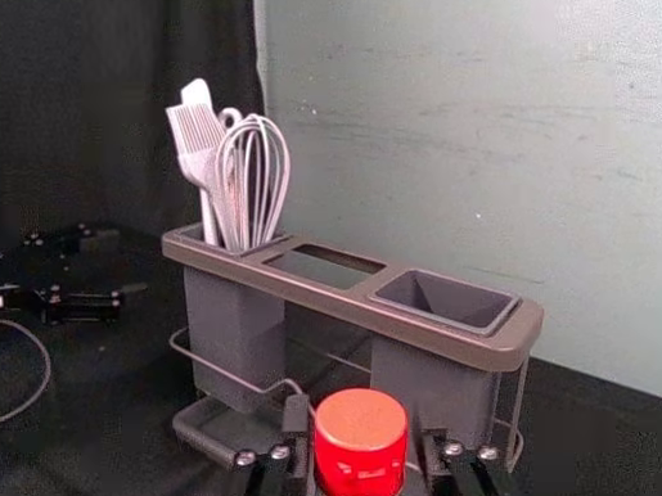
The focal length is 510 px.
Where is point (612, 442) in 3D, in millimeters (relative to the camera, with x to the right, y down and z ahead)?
(214, 148, 390)

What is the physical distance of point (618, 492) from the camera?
0.349 m

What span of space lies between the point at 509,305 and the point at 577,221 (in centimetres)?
53.4

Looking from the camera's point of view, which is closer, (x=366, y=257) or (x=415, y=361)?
(x=415, y=361)

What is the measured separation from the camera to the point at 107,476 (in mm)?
351

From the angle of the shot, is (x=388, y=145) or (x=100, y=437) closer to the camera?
(x=100, y=437)

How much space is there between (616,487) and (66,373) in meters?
0.450

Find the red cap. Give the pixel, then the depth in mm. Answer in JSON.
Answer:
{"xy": [360, 438], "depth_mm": 150}

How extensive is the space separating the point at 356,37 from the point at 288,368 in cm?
56.7

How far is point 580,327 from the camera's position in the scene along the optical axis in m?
0.752

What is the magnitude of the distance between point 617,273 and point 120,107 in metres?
0.793

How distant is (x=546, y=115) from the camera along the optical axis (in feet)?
2.261

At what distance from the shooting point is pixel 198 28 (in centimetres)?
83.2

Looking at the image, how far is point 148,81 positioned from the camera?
81.9cm

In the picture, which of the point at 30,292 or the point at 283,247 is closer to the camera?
the point at 283,247

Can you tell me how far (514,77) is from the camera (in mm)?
697

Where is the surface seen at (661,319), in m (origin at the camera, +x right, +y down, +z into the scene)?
(0.448, 0.096, 0.689)

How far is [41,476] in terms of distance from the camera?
1.148 feet
